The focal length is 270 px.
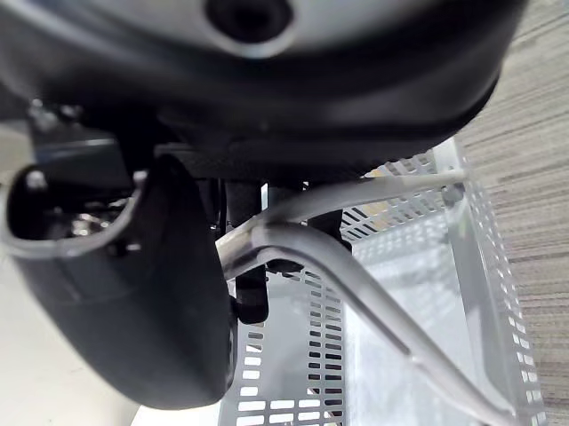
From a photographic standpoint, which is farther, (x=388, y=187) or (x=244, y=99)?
(x=388, y=187)

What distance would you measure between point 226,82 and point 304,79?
0.044 feet

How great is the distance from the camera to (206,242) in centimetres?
7.0

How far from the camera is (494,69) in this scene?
57 mm

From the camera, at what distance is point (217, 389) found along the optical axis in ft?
0.284

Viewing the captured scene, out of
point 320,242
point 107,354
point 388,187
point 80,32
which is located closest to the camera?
point 80,32

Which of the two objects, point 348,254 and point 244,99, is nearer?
point 244,99

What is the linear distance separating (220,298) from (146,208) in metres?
0.037

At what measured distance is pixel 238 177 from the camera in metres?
0.073

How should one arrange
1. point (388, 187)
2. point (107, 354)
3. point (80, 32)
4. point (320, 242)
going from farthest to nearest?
1. point (388, 187)
2. point (320, 242)
3. point (107, 354)
4. point (80, 32)

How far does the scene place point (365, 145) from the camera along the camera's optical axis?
0.062 meters

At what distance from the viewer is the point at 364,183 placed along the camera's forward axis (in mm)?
106

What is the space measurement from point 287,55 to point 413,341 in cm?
11.5

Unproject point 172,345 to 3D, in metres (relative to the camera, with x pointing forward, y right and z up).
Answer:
(0.065, -0.028, -0.031)

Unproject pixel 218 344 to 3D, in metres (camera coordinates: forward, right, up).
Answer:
(0.080, -0.021, -0.038)

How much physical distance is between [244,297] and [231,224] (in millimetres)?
36

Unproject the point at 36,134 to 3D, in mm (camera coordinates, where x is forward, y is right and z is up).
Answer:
(46, -44, 14)

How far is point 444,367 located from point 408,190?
0.293 ft

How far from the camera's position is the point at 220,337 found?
0.080 metres

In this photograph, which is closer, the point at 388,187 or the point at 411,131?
the point at 411,131

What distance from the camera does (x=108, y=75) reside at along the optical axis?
43mm

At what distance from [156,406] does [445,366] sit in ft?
0.383

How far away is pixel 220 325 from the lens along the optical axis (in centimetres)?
7.9
